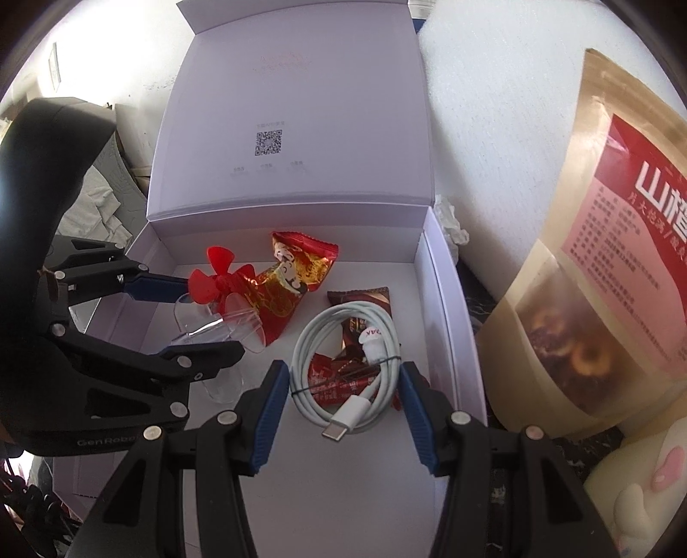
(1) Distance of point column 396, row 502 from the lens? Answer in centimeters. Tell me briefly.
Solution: Along the camera's viewing axis, point column 396, row 502 is 10.6 cm out.
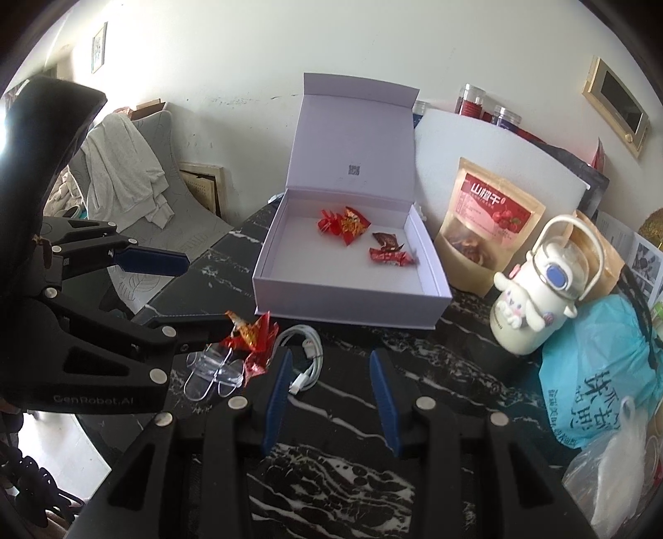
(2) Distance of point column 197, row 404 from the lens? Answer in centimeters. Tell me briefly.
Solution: Along the camera's viewing axis, point column 197, row 404 is 20.8 cm out.
